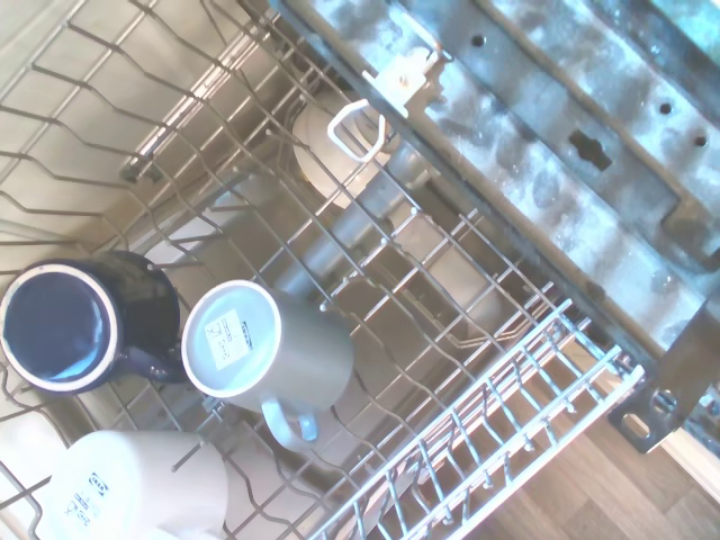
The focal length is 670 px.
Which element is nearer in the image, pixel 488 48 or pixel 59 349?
pixel 488 48

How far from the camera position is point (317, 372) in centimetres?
45.3

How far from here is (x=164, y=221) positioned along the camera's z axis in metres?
0.556

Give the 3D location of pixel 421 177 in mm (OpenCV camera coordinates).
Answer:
(37, -70, 484)

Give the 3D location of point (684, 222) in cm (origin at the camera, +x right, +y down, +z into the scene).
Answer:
(13.1, -2.2, 28.3)

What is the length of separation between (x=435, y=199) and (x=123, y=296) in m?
0.237

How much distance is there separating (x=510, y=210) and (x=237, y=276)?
1.037 feet

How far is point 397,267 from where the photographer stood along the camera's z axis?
529mm

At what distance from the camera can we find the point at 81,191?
1.718 ft

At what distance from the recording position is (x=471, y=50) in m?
0.294

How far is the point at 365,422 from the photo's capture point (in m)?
0.541

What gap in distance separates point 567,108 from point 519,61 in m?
0.029

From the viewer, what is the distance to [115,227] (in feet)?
1.814

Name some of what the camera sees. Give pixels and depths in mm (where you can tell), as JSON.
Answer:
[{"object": "grey mug", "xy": [268, 352], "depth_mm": 416}, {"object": "clear glass", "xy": [339, 147]}, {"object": "white mug", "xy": [129, 493], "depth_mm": 443}, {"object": "dish rack", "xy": [512, 377]}, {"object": "dark mug", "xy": [66, 326], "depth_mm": 456}]

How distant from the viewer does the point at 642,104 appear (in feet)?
0.927

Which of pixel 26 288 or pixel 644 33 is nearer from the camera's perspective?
pixel 644 33

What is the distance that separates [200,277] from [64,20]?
0.229 metres

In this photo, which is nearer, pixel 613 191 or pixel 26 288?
pixel 613 191
